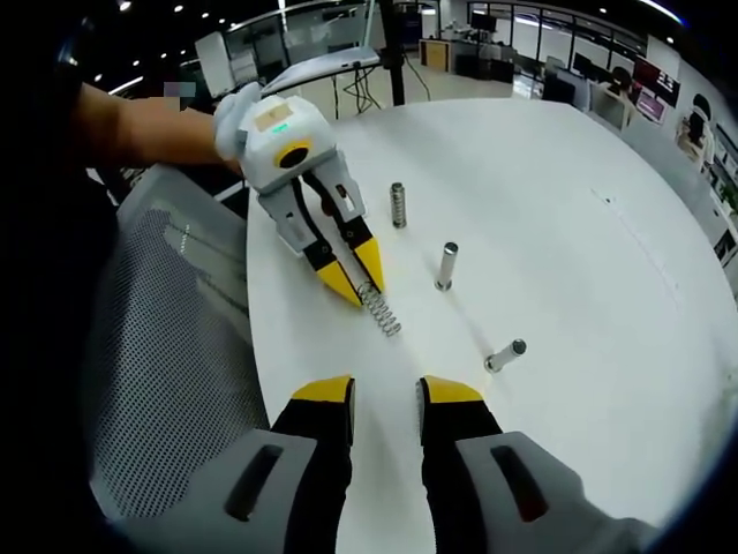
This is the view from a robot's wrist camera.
Query: the spot at (278, 255) vs the spot at (535, 92), which is further away
Result: spot at (535, 92)
Query: Find the depth of the spot at (340, 337). I need it in inches. Number only.
Result: 8.5
Query: What's the camera depth reading for the spot at (373, 434) (inches)? Number only.
Result: 6.5
